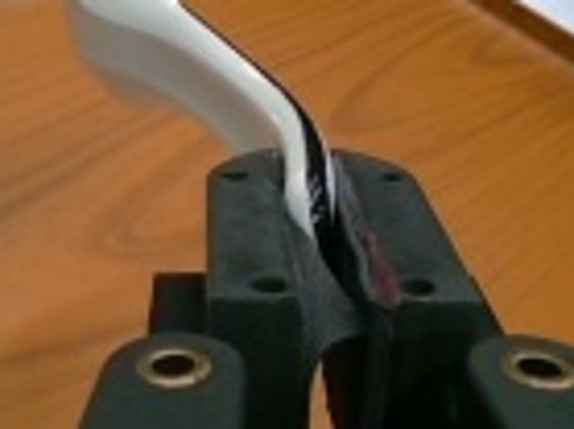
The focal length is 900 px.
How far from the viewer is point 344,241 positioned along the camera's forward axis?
9.5 centimetres

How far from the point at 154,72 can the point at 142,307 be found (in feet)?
0.28

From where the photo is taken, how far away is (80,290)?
21.9 centimetres

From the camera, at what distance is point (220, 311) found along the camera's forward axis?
0.08 m

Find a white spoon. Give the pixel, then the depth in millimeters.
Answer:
(175,51), 142 millimeters

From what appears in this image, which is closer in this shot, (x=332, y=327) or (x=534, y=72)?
(x=332, y=327)

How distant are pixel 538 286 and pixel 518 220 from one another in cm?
3.1

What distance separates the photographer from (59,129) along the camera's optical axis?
262 mm

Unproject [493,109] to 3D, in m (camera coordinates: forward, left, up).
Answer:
(0.355, -0.079, 0.041)

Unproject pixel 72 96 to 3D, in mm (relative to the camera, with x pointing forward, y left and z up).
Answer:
(275, 67, 37)

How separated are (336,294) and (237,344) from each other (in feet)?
0.06

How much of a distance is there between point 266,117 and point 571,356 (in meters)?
0.06

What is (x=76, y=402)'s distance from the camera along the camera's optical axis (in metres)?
0.20

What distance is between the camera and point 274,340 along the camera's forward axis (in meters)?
0.08

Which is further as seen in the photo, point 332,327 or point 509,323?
point 509,323

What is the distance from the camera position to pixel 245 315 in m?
0.08

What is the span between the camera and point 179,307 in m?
0.09
